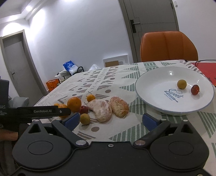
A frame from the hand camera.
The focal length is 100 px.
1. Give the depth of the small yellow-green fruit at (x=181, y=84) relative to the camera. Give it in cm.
about 21.8cm
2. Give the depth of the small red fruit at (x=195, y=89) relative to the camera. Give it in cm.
about 18.1cm
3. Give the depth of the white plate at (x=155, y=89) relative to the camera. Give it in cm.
about 25.8cm
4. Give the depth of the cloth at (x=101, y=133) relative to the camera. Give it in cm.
about 18.9cm
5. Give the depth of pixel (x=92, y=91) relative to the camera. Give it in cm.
about 33.5cm
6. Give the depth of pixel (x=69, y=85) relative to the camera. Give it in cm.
about 47.4cm
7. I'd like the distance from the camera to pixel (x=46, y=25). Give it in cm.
about 160.2cm
